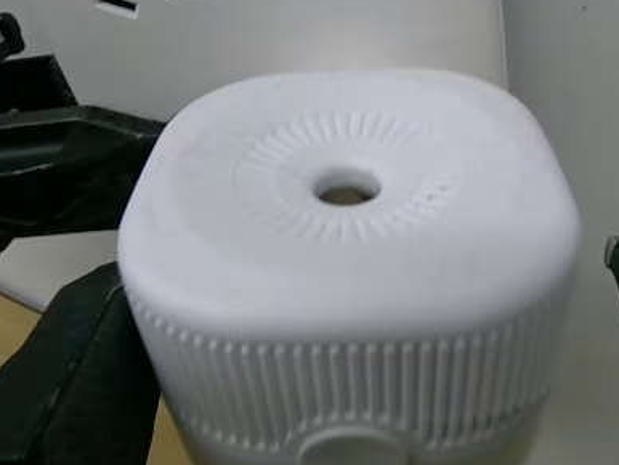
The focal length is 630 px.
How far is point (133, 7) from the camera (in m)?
0.13
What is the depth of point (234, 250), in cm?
7.1
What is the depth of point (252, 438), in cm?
7.2
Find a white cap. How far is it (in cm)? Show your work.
Location: (353, 351)
Edges: (129, 295), (565, 295)
Apparent size = 565 - 129 = 436 px
Real size ≈ 4.9 cm
Depth = focal length · real size / apparent size = 630 · 4.9 / 436 = 7.1 cm
